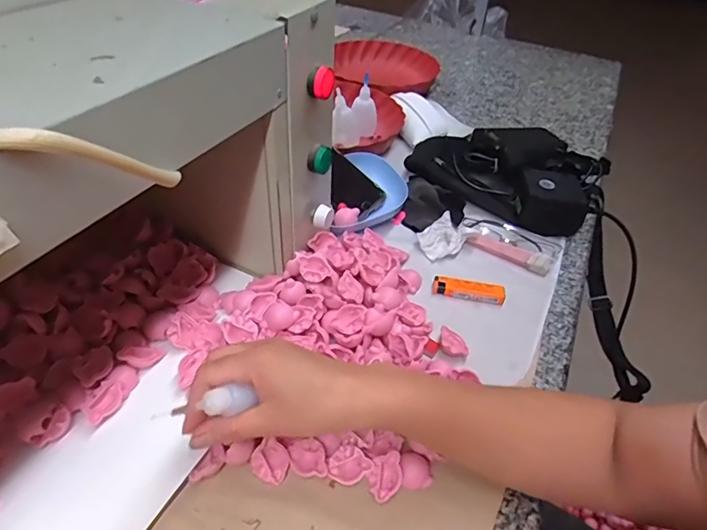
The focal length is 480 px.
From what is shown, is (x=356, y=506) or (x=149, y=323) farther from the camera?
(x=149, y=323)

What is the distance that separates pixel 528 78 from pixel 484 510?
101.5 cm

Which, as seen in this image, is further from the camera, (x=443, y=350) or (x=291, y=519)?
(x=443, y=350)

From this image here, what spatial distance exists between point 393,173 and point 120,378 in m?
0.41

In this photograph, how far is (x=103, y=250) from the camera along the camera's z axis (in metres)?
0.55

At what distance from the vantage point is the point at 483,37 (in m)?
1.34

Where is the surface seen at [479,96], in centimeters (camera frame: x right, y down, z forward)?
(26.8, -35.8, 100.6)

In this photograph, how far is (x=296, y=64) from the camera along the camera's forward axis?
0.40 m

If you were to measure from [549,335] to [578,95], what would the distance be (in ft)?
2.46

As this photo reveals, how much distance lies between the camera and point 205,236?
519 mm

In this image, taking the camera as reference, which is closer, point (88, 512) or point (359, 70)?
point (88, 512)

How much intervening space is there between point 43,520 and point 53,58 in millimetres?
314

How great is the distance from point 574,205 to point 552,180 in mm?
48

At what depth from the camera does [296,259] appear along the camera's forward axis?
505 mm

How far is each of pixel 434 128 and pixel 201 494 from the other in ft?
2.09

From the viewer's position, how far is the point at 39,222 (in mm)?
238

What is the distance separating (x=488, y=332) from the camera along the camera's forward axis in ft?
1.64

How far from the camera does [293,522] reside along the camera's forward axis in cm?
36.2

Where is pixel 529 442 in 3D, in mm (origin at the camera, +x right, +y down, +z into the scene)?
(123, 123, 328)

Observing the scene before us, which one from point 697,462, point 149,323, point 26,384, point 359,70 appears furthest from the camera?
point 359,70

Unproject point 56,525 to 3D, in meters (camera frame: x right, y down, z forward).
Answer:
(-0.213, 0.188, 0.352)

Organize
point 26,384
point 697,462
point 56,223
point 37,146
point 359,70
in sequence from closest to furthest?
point 37,146
point 56,223
point 697,462
point 26,384
point 359,70

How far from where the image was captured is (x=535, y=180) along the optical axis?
63.7 centimetres
